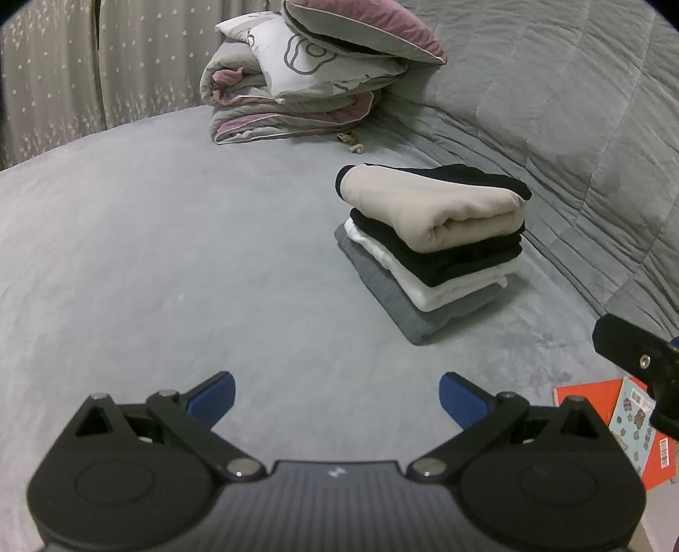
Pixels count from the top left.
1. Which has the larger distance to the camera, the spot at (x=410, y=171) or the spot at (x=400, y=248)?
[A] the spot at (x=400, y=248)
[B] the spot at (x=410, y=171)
B
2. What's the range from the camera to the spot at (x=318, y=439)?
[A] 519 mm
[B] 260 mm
B
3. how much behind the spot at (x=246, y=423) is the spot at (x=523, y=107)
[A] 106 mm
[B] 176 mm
B
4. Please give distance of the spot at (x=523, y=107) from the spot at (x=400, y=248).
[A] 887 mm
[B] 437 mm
B
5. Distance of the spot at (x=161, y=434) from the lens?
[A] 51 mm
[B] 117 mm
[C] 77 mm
C
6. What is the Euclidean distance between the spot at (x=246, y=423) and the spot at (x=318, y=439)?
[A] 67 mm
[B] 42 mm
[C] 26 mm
A
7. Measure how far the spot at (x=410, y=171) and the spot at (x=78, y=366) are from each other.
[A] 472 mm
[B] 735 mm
A
